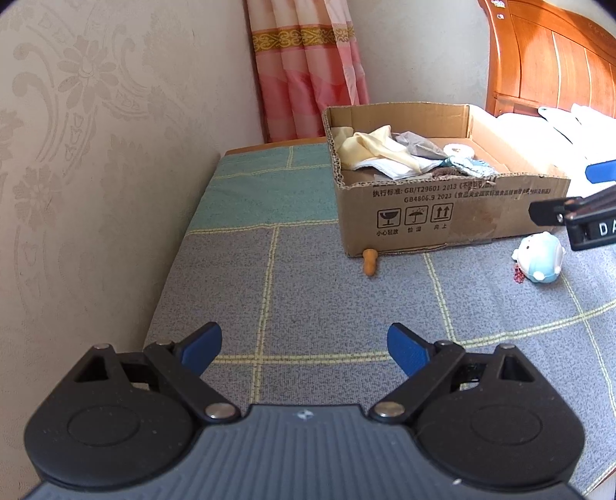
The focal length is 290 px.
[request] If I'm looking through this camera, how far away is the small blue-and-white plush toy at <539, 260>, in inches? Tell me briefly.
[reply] The small blue-and-white plush toy at <539, 260> is at a depth of 7.3 in.
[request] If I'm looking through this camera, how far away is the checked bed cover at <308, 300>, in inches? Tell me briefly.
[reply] The checked bed cover at <308, 300> is at a depth of 9.3 in.
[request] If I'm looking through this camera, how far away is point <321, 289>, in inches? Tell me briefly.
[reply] Point <321, 289> is at a depth of 9.5 in.
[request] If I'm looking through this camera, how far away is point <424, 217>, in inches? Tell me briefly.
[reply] Point <424, 217> is at a depth of 8.9 in.
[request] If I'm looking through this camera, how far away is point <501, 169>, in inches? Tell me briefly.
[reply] Point <501, 169> is at a depth of 12.0 in.
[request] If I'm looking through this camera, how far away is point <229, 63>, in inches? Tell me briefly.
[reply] Point <229, 63> is at a depth of 19.8 in.
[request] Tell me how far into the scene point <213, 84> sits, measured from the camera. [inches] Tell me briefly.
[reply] From the viewpoint of this photo, point <213, 84> is 17.0 in away.
